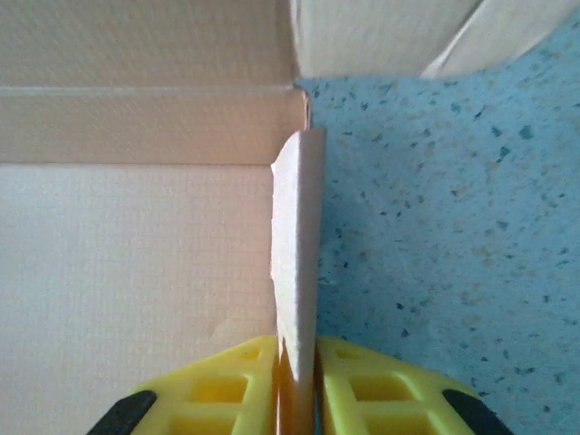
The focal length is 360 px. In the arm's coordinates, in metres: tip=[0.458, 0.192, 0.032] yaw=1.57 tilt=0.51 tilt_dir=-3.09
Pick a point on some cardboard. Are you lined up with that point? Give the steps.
Cardboard: at (158, 248)
Where the gripper would land: (296, 352)
Gap right in the picture ≈ -0.045 m
Gap up in the picture ≈ 0.027 m
Picture right, in the arm's axes = (cos(yaw), sin(yaw)) = (cos(1.57), sin(1.57)) = (0.001, 1.000)
Picture up, in the arm's axes = (-sin(yaw), cos(yaw)) = (-1.000, 0.001)
Move = gap right × picture right + gap up × picture up = -0.045 × (0.001, 1.000) + 0.027 × (-1.000, 0.001) = (-0.027, -0.045) m
Target = tip + move = (0.458, 0.192) + (-0.027, -0.045) = (0.431, 0.147) m
Distance to move = √((-0.027)² + (-0.045)²) = 0.052 m
Lined up (within 0.02 m)? 0.052 ≥ 0.02, so no
